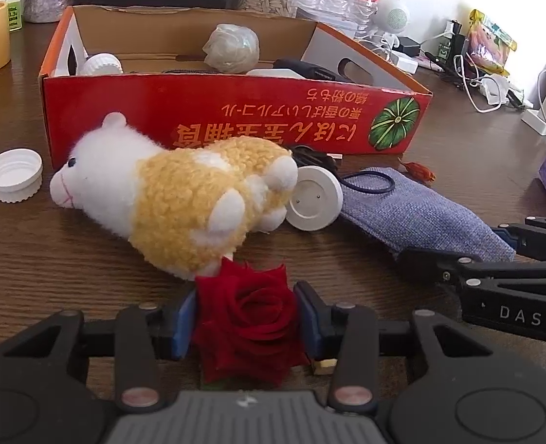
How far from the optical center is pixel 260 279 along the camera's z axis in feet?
0.460

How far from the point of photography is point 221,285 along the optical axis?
5.32 inches

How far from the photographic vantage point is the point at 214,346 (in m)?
0.134

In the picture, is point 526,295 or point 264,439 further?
point 526,295

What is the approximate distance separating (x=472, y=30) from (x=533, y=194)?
573 mm

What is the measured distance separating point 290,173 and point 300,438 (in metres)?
0.158

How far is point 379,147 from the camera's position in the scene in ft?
1.088

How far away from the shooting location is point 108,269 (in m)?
0.177

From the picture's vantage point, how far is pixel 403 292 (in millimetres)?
215

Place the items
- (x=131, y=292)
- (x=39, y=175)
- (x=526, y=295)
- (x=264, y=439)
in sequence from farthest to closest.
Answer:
(x=39, y=175)
(x=131, y=292)
(x=526, y=295)
(x=264, y=439)

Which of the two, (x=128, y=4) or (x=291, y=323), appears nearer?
(x=291, y=323)

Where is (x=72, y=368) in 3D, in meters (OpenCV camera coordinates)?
(-0.045, 0.034, 0.070)

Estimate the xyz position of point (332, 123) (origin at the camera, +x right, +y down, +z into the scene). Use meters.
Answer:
(0.049, -0.079, 0.283)

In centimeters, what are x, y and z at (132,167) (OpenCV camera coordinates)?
(-6.6, -2.5, 16.0)

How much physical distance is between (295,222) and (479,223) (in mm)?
116

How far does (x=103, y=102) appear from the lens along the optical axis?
7.63 inches

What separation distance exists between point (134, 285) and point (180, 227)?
4.9cm

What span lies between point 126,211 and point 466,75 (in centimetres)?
87.0

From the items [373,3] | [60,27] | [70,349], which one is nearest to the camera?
[70,349]

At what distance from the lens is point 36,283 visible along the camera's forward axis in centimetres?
15.7

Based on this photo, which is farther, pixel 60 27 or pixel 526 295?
pixel 60 27

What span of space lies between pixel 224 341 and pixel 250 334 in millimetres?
12

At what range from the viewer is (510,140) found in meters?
0.527
